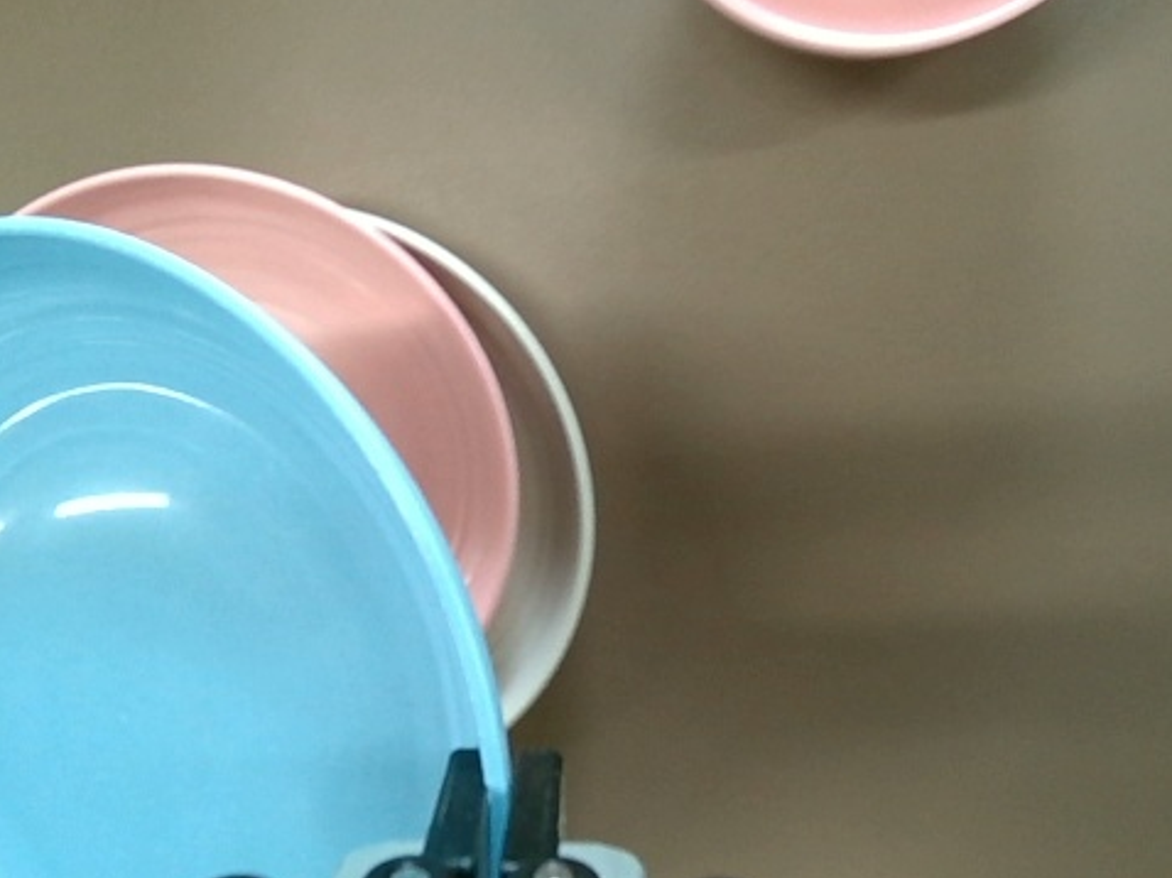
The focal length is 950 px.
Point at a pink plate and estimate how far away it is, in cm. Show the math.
Position in the image: (351, 295)
Edges: (142, 168), (519, 503)
Span in the image = √((519 - 142)² + (503 - 168)²) = 504 px
True span ≈ 15.5 cm
Distance from the camera = focal length × true span / span in the image = 950 × 15.5 / 504 = 29.2 cm
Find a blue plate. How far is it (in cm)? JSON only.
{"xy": [133, 638], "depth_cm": 15.7}
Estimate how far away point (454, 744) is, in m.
0.161
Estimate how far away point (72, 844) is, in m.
0.162
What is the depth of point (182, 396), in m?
0.157
